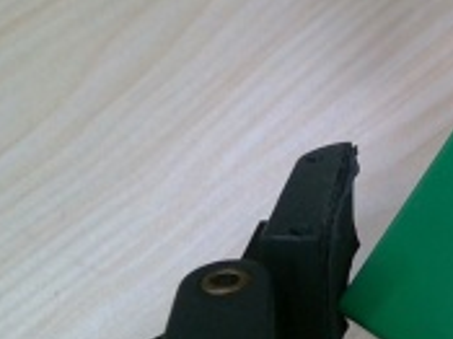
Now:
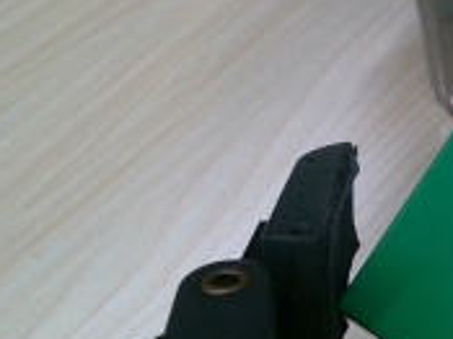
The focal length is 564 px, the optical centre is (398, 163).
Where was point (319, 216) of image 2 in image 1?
on the gripper
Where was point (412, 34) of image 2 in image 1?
out of view
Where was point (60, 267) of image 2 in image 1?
out of view
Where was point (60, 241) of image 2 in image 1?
out of view
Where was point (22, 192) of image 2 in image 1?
out of view
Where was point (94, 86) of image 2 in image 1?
out of view
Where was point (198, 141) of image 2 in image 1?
out of view
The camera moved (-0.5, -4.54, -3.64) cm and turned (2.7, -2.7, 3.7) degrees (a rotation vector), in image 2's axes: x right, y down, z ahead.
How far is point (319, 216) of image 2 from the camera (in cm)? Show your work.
Same point in image 1: it moves with the camera, so can't triangulate
Estimated depth ≈ 8.1 cm
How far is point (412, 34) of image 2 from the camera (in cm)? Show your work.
Same point in image 1: out of view, so can't triangulate
Estimated depth ≈ 29.3 cm
